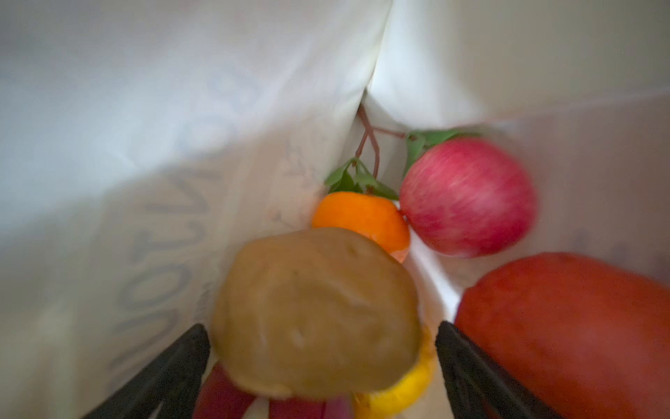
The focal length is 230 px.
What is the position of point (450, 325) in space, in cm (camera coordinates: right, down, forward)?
(4.9, 4.4, 9.1)

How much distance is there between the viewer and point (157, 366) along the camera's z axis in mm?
71

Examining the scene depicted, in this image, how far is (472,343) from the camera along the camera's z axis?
0.261 ft

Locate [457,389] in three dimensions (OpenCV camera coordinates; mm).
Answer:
(48, 62, 84)

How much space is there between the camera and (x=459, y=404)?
8.2 centimetres

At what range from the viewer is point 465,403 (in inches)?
3.17

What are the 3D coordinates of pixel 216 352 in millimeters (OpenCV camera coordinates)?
(-43, 55, 93)

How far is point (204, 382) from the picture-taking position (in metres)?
0.092

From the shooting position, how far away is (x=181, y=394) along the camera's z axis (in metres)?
0.080

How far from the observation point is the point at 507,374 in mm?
67

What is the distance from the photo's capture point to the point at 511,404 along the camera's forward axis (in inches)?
2.39

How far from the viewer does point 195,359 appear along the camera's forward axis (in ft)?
0.278
